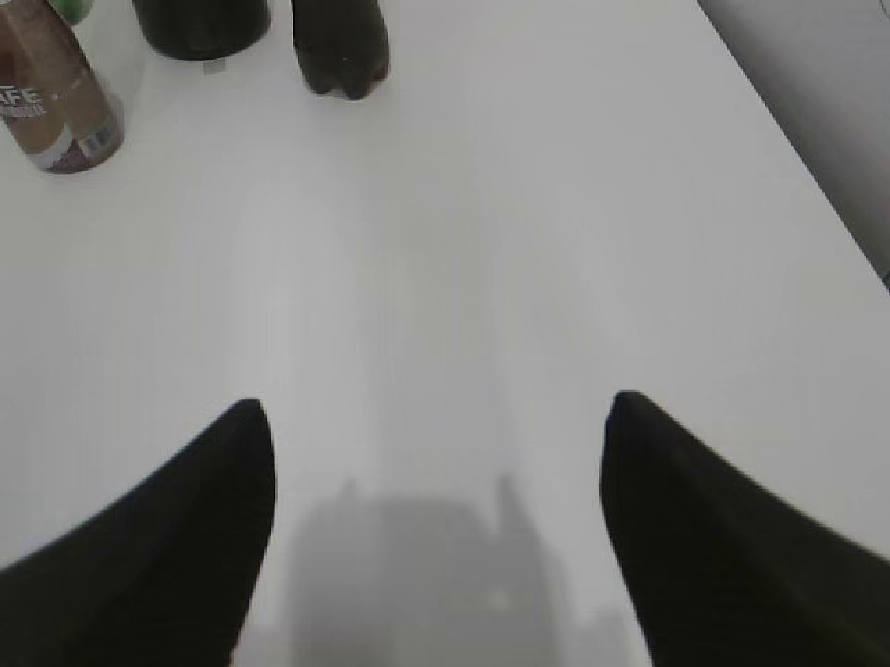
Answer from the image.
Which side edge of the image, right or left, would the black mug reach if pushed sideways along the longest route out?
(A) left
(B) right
B

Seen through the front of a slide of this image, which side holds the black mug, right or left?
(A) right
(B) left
B

